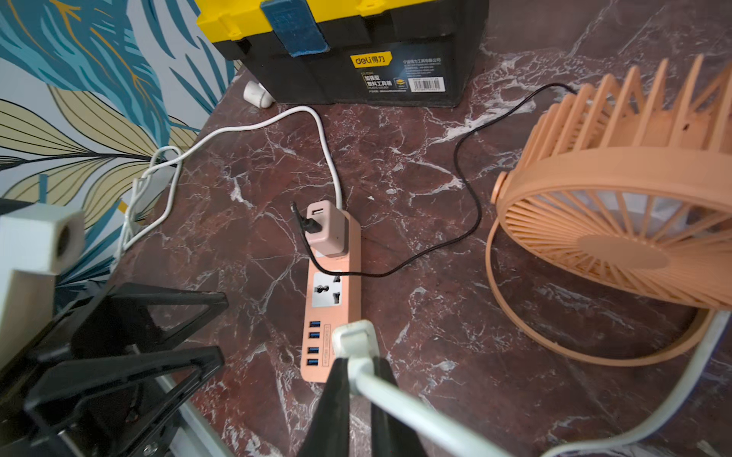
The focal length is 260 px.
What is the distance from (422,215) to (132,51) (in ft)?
2.05

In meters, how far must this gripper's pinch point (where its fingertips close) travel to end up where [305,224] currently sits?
0.15

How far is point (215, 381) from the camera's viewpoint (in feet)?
1.03

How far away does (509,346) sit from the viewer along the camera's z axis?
211mm

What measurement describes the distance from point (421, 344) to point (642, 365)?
148mm

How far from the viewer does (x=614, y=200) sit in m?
0.12

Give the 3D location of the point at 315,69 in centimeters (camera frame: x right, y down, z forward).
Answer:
(-6.1, -19.9, 35.3)

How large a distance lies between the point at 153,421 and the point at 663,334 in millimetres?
337

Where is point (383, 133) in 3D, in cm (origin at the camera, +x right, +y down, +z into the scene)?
(3.2, -11.7, 35.2)

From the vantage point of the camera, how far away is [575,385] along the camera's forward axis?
187mm

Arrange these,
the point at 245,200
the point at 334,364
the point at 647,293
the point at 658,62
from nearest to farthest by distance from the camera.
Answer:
the point at 334,364 < the point at 647,293 < the point at 658,62 < the point at 245,200

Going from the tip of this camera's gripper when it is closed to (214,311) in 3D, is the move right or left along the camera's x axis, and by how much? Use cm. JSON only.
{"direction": "left", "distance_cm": 12.9}

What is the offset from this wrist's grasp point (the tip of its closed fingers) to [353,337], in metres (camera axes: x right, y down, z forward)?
(-0.003, -0.007, 0.012)

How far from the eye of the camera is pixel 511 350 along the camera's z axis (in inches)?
8.24

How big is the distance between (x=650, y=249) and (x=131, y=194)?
2.495ft

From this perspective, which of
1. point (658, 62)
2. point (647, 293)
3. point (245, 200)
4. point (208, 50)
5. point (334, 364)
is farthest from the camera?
point (208, 50)

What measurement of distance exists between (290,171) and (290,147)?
0.156 ft

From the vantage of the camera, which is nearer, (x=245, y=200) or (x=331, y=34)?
(x=331, y=34)

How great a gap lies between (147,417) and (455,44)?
1.176ft

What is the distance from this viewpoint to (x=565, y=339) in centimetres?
19.9

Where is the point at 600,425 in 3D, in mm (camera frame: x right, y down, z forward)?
(164, 128, 175)

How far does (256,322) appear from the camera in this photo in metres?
0.32

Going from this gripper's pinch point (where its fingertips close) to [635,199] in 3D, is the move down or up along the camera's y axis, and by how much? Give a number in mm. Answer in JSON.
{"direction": "up", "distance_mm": 61}

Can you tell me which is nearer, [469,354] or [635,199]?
[635,199]

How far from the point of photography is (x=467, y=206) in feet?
0.88

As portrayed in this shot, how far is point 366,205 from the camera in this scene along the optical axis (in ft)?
1.05

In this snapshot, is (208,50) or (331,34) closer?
(331,34)
